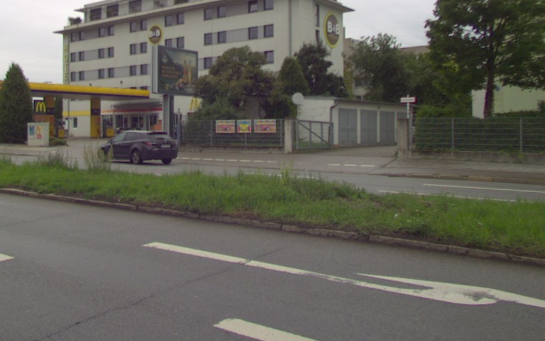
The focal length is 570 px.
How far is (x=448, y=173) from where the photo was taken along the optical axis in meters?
20.2

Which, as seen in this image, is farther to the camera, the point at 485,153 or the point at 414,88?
the point at 414,88

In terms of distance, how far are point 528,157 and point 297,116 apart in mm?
14073

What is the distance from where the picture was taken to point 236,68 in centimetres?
3324

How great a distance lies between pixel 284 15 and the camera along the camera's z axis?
5818 cm

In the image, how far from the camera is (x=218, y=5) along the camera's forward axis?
6177 cm

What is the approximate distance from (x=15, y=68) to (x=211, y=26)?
26.2 meters

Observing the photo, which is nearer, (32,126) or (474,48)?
(474,48)

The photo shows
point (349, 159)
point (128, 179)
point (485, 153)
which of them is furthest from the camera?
point (349, 159)

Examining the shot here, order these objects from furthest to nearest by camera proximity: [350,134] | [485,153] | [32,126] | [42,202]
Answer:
[32,126]
[350,134]
[485,153]
[42,202]

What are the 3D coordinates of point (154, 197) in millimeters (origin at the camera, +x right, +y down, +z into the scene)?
(-1923, 433, 9223)

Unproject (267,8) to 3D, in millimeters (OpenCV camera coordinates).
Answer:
(-557, -16603, 59936)

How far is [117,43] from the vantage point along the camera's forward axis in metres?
71.2

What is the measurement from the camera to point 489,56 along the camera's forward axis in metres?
23.1

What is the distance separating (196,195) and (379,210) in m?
2.70

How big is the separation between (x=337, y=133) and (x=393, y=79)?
826 inches

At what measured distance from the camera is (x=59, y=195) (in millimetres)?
10218

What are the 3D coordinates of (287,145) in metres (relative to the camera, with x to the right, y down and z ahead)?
(0.70, -1.30, 30.48)

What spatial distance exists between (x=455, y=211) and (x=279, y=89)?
86.7 ft

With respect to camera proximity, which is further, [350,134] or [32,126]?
[32,126]

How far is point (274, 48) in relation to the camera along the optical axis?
194 feet

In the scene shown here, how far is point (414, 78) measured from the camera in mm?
55836

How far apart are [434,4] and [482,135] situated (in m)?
5.54
